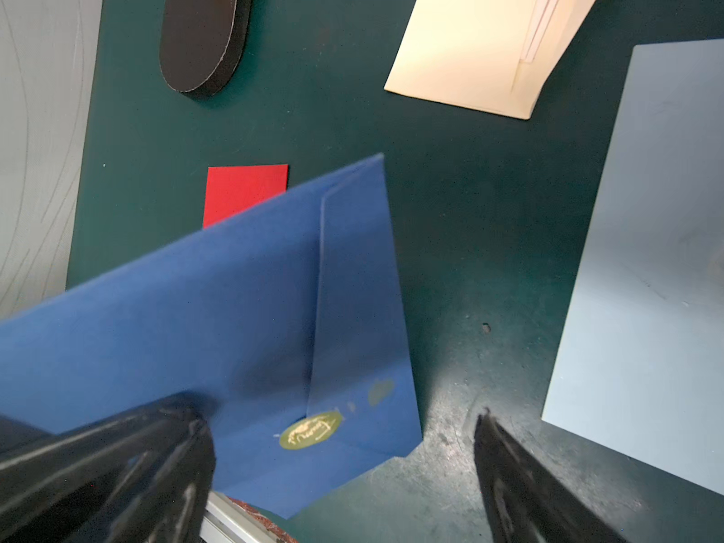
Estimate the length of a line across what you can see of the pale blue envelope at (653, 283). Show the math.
True span ≈ 22.2 cm
Edges: (653, 44), (653, 466)
Apparent span = 466 - 44 = 422 px
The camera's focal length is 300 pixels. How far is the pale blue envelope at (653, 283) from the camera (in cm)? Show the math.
Depth = focal length × true span / apparent span = 300 × 22.2 / 422 = 15.8 cm
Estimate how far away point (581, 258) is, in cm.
18.2
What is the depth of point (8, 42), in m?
0.397
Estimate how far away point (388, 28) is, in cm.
24.5
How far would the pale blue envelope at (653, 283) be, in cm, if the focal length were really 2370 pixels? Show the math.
Depth = focal length × true span / apparent span = 2370 × 22.2 / 422 = 124.7 cm
